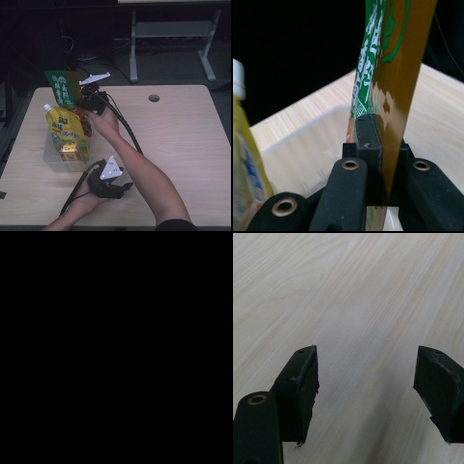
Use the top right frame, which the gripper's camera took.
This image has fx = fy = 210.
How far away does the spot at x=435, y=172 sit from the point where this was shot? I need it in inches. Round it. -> Approximately 3 inches
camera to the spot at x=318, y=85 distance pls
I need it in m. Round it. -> Approximately 1.02 meters
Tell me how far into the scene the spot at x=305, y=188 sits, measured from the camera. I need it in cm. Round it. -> Approximately 26 centimeters
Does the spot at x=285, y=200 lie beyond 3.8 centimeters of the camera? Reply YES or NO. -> YES
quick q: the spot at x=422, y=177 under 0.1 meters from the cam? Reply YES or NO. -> YES
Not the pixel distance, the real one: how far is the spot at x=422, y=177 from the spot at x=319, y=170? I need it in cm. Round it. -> Approximately 21 centimeters
